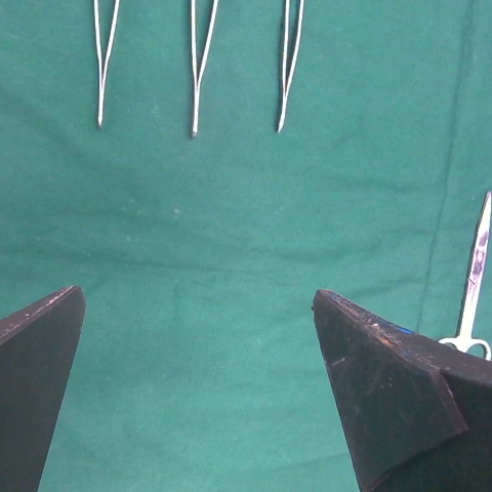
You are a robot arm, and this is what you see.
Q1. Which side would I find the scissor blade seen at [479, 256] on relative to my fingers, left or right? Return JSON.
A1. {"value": "right"}

